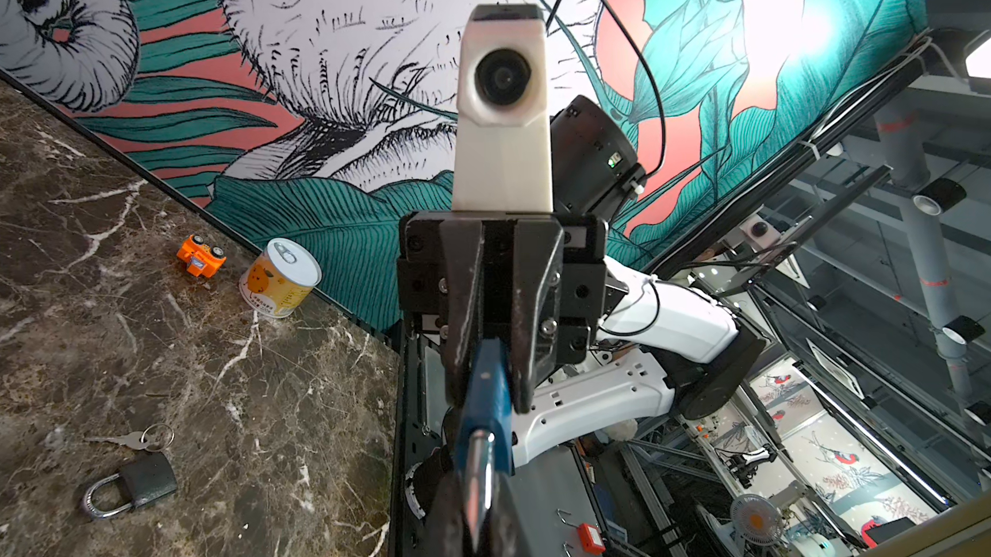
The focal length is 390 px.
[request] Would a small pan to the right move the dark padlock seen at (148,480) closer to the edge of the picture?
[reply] yes
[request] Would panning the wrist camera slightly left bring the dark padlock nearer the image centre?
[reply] yes
